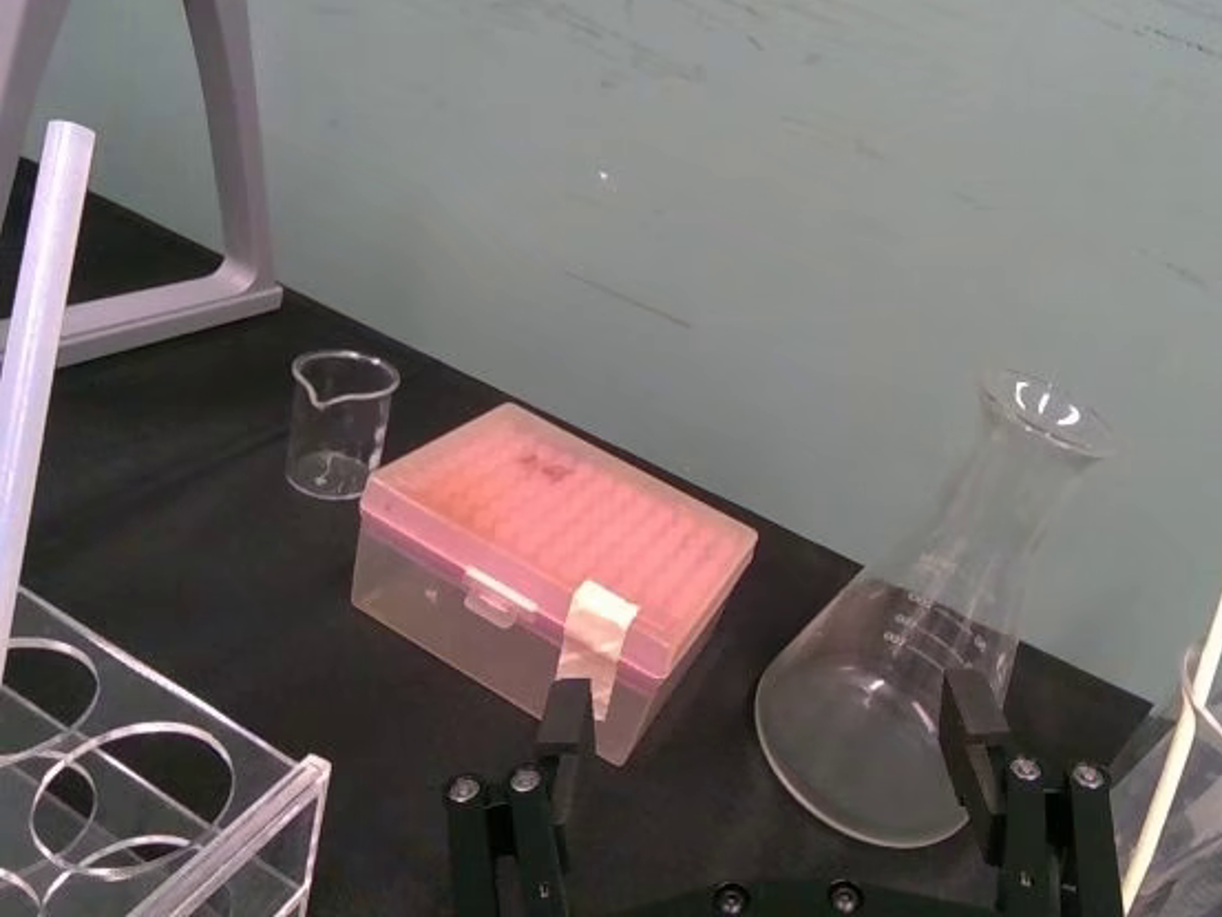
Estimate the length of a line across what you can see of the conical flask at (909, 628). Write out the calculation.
True size ≈ 15.5 cm
Opposite edges: (834, 830), (1004, 377)
Size in pixels = √((1004 − 834)² + (830 − 377)²) = 484 px
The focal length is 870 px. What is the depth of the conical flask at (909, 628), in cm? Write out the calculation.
Depth = focal length × true size ÷ size in pixels = 870 × 15.5 ÷ 484 = 27.9 cm
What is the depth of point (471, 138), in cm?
71.2
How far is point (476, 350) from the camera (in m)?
0.783
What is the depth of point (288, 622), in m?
0.288
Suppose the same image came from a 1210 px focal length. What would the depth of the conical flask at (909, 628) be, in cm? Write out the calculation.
Depth = focal length × true size ÷ size in pixels = 1210 × 15.5 ÷ 484 = 38.8 cm
